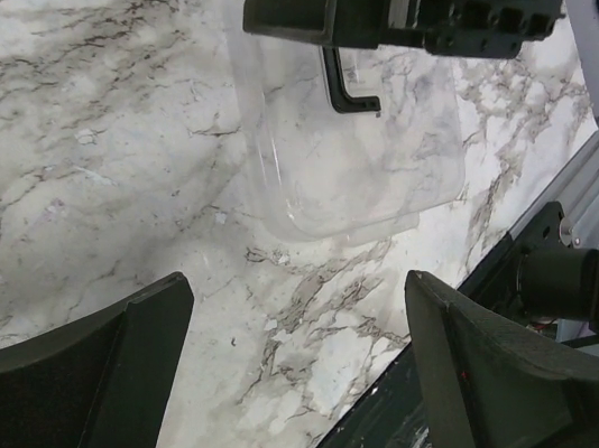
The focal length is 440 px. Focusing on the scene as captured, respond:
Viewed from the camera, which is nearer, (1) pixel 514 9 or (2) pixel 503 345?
(2) pixel 503 345

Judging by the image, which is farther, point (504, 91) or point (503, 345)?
point (504, 91)

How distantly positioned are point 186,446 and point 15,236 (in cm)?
12.8

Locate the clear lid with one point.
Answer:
(348, 166)

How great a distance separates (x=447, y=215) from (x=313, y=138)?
5.51 inches

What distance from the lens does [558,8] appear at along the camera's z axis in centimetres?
14.8

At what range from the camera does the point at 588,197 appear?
1.628 feet

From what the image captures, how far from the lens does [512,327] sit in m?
0.093

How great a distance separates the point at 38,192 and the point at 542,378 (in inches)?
7.67

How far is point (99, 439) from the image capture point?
88 mm

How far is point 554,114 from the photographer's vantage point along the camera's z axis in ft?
1.495

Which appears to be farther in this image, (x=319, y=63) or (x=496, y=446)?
(x=319, y=63)

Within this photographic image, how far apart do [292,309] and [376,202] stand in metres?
0.096

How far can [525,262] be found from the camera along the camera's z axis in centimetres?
38.4

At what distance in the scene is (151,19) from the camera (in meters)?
0.216

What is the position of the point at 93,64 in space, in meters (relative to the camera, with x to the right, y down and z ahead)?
(-0.093, -0.072, 0.201)

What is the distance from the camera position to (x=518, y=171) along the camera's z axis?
0.411 m

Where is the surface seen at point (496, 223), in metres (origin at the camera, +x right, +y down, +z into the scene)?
(0.177, 0.000, 0.387)
